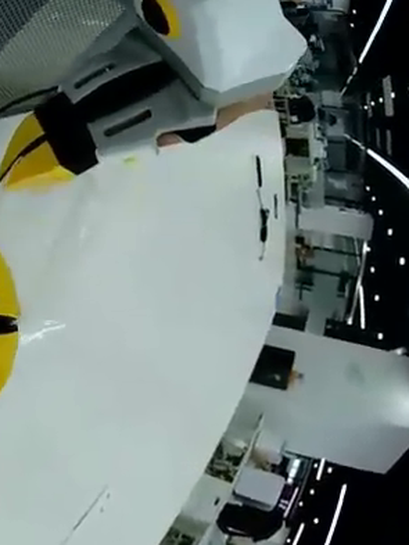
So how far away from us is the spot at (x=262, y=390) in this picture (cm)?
232.1
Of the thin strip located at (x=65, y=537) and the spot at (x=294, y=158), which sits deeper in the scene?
spot at (x=294, y=158)
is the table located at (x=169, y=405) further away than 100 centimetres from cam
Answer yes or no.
no
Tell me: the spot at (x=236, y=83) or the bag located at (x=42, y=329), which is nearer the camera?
spot at (x=236, y=83)
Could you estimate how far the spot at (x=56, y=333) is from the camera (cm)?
30.1
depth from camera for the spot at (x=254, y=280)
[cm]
112.7
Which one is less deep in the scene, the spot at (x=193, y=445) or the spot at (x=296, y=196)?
spot at (x=193, y=445)
